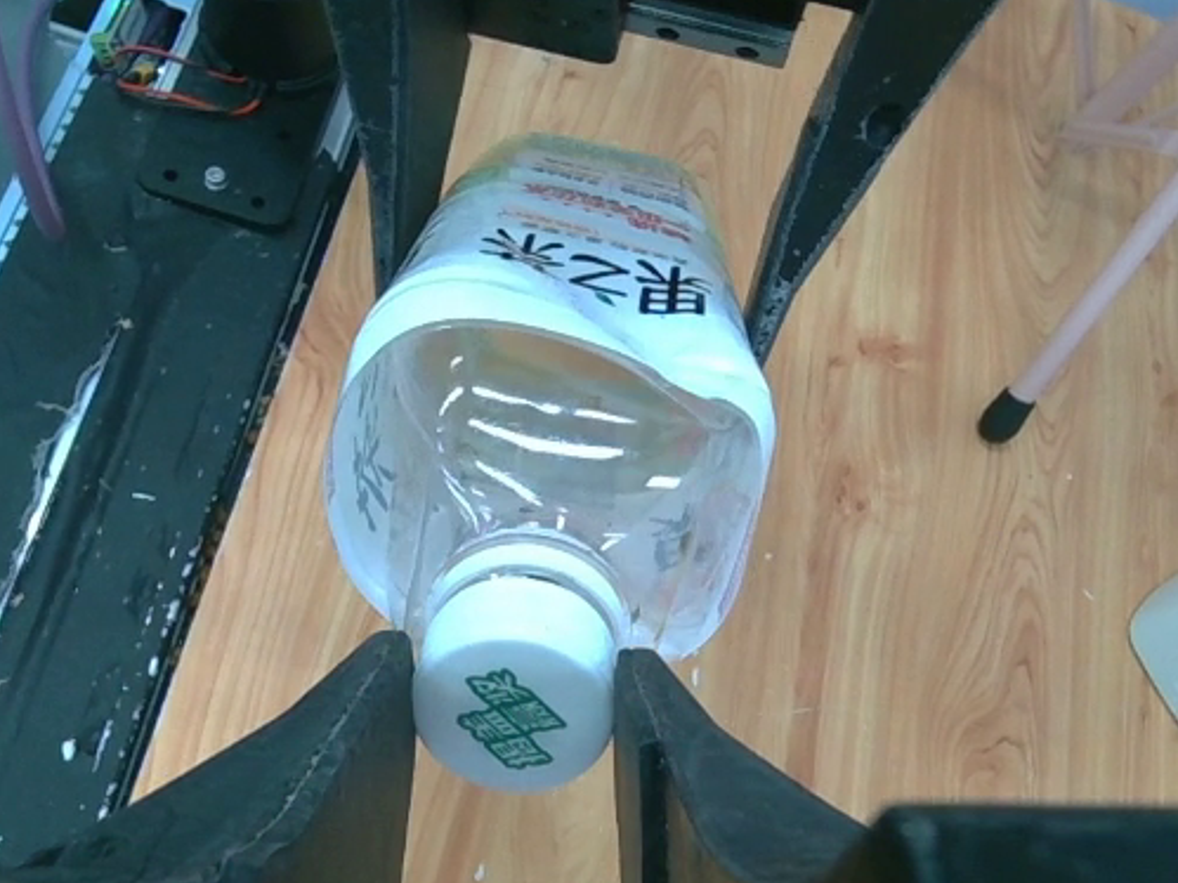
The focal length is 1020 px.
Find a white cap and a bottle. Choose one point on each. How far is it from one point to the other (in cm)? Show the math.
White cap: pixel (511, 685), depth: about 13.7 cm
Bottle: pixel (553, 414), depth: about 17.8 cm
Difference in the image plane: about 4.2 cm
Depth difference = 17.8 - 13.7 = 4.1 cm
Straight-line distance = sqrt(difference in the image plane^2 + depth difference^2) = sqrt(4.2^2 + 4.1^2) = 5.9 cm
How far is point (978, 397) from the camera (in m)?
0.532
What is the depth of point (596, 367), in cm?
17.8
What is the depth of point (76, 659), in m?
0.393
